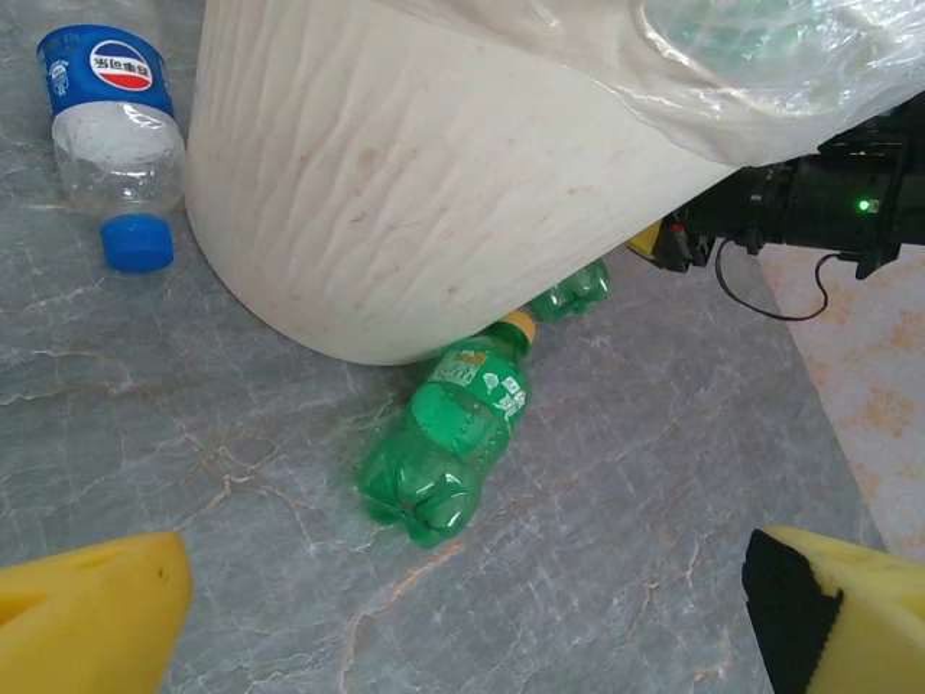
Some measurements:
Plotting raw top-origin pixel (x, y) centers on a standard y-up chart, which point sits nearer the chart's top, the green bottle at (441,450) or the liner at (752,87)?
[a] the green bottle [b] the liner
[a] the green bottle
Does a push to the left in the image carry the liner at (752,87) toward or away from the green bottle at (441,450)?
[a] toward [b] away from
[a] toward
If this scene were split into depth-ordered layers for compositing, would the layer for the green bottle at (441,450) sit above the layer for the liner at (752,87)?
[a] no [b] yes
[a] no
To slide the liner at (752,87) away from the green bottle at (441,450), which way do I push it, right or left, from the camera's view?
[a] left [b] right
[b] right
